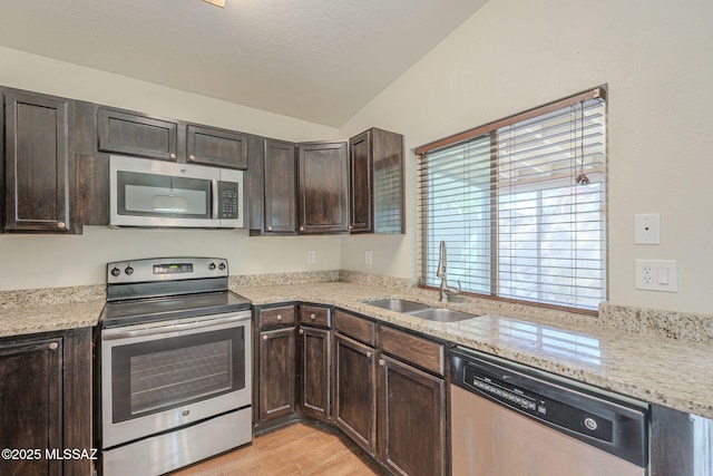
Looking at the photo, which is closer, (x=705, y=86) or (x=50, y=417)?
(x=705, y=86)

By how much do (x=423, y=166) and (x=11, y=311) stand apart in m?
2.76

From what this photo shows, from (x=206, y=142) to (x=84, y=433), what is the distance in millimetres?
1837

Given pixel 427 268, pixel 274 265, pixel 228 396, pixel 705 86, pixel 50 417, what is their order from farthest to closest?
pixel 274 265
pixel 427 268
pixel 228 396
pixel 50 417
pixel 705 86

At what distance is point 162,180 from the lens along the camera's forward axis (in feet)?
6.82

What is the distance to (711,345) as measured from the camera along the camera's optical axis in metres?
1.17

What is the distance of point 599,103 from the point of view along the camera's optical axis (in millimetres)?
1489

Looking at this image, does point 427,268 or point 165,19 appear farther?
point 427,268

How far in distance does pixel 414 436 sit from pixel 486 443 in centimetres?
45

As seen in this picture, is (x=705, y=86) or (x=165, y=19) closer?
(x=705, y=86)

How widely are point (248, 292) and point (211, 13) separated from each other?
1.84 metres

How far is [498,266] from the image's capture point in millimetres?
1939

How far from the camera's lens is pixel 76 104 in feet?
6.11

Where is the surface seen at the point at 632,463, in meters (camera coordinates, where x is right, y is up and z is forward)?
(0.75, -0.61, 0.87)

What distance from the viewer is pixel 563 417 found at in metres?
1.00

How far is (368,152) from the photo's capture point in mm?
2400

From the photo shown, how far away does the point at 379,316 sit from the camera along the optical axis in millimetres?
1767

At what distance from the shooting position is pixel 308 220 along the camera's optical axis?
8.70 ft

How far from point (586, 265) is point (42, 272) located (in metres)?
3.15

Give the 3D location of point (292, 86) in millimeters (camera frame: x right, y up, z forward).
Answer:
(-519, 1227, 2574)

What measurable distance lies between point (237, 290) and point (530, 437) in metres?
2.22

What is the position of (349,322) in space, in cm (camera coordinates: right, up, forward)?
(-5, -54, 204)

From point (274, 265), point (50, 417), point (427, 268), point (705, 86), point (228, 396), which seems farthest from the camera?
point (274, 265)
